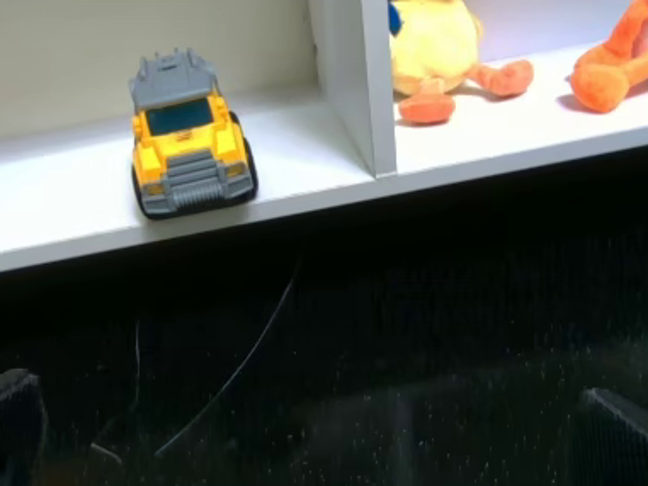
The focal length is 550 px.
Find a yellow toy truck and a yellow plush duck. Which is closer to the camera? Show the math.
Yellow toy truck: at (193, 174), depth ≈ 26.6 cm
Yellow plush duck: at (434, 24), depth ≈ 34.1 cm
Comparison: 26.6 < 34.1
Answer: yellow toy truck
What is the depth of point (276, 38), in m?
0.450
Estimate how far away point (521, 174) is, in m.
0.447
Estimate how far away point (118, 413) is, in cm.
31.4
